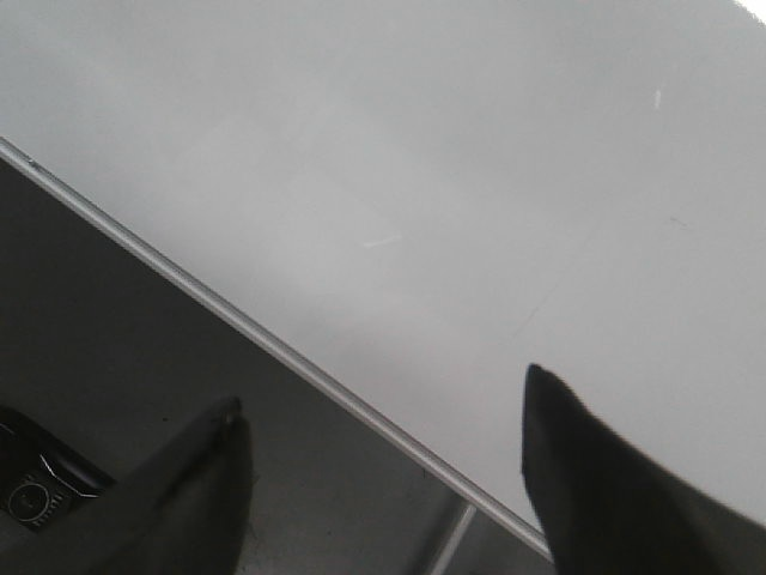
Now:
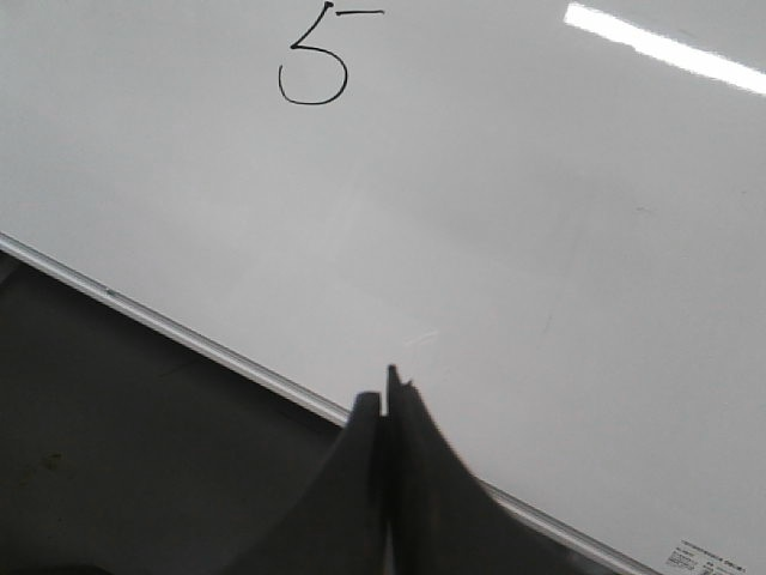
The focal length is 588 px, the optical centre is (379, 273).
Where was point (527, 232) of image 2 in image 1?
[537, 215]
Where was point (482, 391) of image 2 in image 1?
[444, 366]
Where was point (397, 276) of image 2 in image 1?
[375, 228]
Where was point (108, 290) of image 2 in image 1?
[31, 162]
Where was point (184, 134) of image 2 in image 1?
out of view
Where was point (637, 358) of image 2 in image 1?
[619, 372]
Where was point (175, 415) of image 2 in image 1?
[113, 271]
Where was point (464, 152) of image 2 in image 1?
[487, 104]
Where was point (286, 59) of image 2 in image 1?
out of view
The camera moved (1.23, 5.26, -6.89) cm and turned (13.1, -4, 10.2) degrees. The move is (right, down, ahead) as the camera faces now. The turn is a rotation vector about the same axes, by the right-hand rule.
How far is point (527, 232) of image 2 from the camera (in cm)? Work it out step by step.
Match in image 1: (537, 215)
Lens distortion: small
Without the rotation = (537, 215) rotated by (-13.1, 4, -10.2) degrees = (580, 318)
Disparity in y = 318 - 232 = 86 px
Pixels from centre = 318 - 273 = 45 px
Depth = (focal length · move down - pixels from centre · move ahead) / disparity = (588 · 5.26 - 45 · (-6.89)) / 86 = (3092.88 - (-310.05)) / 86 = 3402.93 / 86 = 39.6 cm
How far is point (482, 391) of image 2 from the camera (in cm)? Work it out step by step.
Match in image 1: (444, 366)
Lens distortion: small
Without the rotation = (444, 366) rotated by (-13.1, 4, -10.2) degrees = (521, 495)
Disparity in y = 495 - 391 = 104 px
Pixels from centre = 495 - 273 = 222 px
Depth = (focal length · move down - pixels from centre · move ahead) / disparity = (588 · 5.26 - 222 · (-6.89)) / 104 = (3092.88 - (-1529.58)) / 104 = 4622.46 / 104 = 44.4 cm
